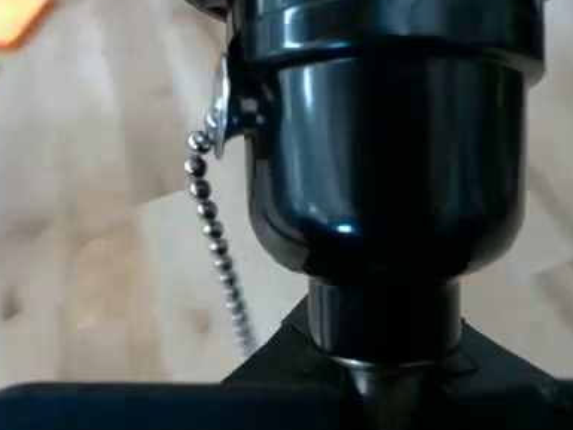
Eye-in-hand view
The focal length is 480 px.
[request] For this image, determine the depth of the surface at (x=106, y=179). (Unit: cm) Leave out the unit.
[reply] 30.3
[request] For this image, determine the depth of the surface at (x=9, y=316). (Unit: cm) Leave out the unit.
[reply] 25.2
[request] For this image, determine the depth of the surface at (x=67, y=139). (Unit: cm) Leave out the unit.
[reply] 32.8
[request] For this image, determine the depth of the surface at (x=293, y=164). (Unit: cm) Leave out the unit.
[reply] 6.6
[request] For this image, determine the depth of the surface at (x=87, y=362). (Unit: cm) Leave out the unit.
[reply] 23.3
